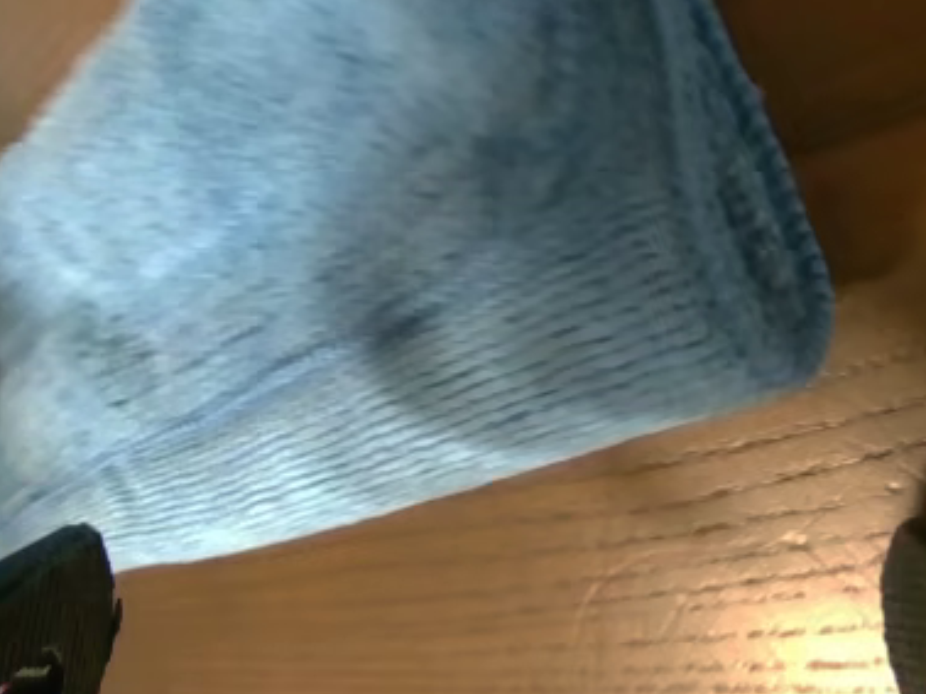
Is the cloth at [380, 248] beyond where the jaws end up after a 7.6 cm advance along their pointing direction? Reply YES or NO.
NO
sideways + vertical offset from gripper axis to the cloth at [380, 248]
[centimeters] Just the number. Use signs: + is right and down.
(-1.8, -2.1)
